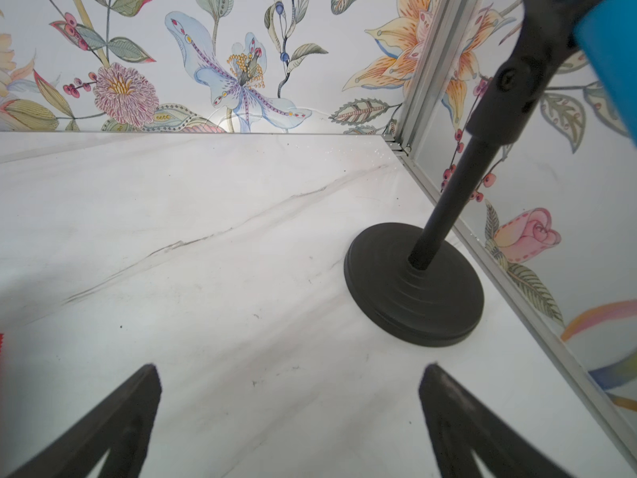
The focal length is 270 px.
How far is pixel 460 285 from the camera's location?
23.6 cm

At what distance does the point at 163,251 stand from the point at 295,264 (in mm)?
121

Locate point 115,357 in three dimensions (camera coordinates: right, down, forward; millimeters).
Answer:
(-136, 74, 168)

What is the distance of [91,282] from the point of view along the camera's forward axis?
0.649 feet

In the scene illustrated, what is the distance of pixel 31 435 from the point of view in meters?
0.13

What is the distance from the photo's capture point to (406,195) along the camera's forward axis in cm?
34.3

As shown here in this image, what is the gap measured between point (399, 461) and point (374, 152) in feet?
1.13

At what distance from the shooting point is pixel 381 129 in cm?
50.2

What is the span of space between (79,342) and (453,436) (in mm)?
220

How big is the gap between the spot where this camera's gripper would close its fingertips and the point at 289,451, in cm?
8.9

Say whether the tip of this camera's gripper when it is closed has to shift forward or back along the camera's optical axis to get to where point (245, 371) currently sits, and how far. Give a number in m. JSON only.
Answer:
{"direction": "forward", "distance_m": 0.082}

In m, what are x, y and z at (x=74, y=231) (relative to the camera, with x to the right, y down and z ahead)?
(-0.231, -0.006, 0.227)

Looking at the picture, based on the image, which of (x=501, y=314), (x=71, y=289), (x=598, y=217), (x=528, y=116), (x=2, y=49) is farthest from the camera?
(x=2, y=49)

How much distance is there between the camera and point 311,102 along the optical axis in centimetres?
44.7

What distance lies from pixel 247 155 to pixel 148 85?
195 millimetres

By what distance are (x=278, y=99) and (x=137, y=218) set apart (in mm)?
294

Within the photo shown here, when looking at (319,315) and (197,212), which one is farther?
(197,212)

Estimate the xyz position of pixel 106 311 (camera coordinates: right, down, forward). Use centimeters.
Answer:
(-16.0, 5.1, 18.6)

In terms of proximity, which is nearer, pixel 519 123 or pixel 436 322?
pixel 519 123

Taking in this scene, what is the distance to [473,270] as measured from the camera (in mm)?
251

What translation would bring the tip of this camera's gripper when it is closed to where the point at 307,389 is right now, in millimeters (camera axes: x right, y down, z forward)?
(4, 45, 82)

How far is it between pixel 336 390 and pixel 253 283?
0.10m

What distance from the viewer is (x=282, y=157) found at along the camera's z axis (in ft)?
1.21

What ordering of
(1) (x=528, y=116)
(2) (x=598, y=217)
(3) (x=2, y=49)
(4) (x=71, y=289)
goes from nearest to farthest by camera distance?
(1) (x=528, y=116) → (4) (x=71, y=289) → (2) (x=598, y=217) → (3) (x=2, y=49)

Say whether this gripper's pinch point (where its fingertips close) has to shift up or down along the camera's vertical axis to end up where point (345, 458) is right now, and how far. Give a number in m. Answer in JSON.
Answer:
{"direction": "down", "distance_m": 0.069}

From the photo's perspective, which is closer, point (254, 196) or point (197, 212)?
point (197, 212)

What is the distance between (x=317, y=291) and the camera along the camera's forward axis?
0.23 m
